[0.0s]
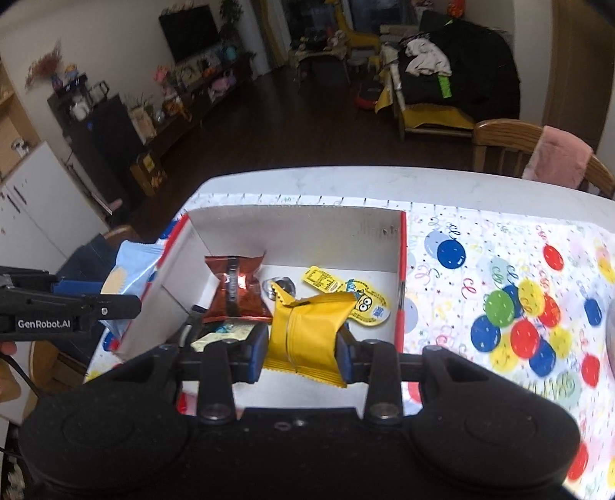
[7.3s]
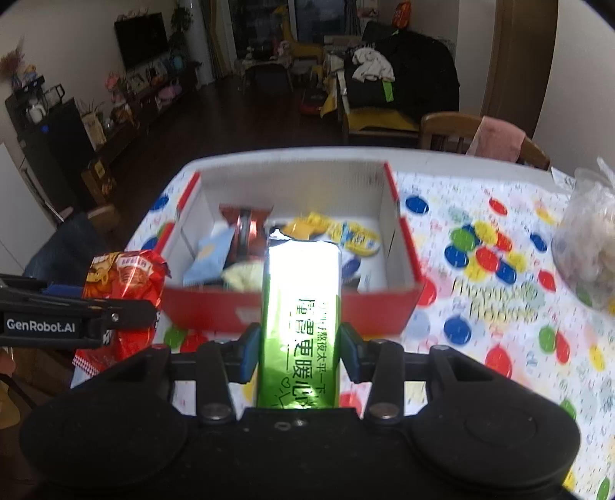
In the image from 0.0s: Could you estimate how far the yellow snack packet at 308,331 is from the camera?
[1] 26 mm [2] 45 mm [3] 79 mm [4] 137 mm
4
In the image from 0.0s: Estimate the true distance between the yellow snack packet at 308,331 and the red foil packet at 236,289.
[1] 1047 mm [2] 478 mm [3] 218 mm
3
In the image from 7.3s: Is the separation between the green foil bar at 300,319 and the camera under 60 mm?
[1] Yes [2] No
2
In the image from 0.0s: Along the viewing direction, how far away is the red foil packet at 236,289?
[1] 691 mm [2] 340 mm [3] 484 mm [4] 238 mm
2
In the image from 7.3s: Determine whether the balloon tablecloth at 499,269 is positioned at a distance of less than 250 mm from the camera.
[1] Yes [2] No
2
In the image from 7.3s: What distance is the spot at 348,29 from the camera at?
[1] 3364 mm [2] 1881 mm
1
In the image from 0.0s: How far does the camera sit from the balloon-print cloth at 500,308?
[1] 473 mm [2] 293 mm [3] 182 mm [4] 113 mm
2
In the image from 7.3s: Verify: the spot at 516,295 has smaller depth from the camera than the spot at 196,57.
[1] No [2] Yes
2
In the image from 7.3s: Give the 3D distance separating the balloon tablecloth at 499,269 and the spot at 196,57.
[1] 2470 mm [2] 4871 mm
2
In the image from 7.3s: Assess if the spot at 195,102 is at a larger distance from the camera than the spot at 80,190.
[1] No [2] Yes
2
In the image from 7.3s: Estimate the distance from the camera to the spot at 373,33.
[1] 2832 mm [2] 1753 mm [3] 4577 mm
1
